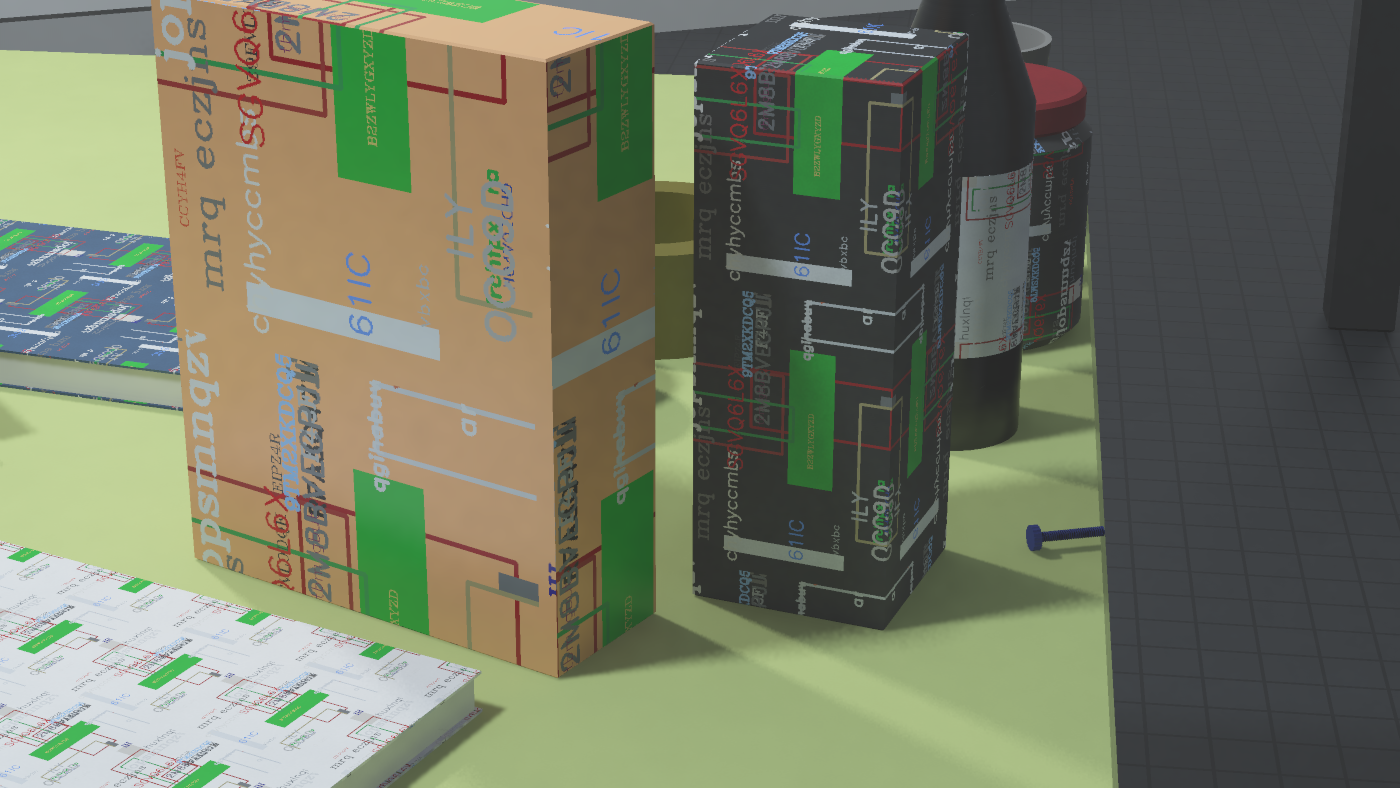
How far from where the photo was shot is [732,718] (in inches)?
32.16

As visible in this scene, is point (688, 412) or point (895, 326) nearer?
point (895, 326)

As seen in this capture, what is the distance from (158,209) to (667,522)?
1.519ft

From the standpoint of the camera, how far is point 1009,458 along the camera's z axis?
1.01 m

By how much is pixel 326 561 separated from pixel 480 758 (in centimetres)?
12.4

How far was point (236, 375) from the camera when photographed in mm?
880

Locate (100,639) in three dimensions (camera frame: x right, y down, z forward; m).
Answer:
(-0.197, 0.081, 0.834)

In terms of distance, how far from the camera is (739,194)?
836 millimetres

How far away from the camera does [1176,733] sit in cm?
206.8

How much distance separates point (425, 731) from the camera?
0.80 meters

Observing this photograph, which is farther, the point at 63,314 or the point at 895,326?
the point at 63,314

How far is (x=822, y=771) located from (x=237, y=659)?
0.635 feet

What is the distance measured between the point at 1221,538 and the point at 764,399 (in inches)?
64.16

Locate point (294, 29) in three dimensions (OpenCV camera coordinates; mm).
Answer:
(-130, -117, 814)

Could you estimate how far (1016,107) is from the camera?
97.4cm

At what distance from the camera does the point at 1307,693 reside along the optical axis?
2.13 m
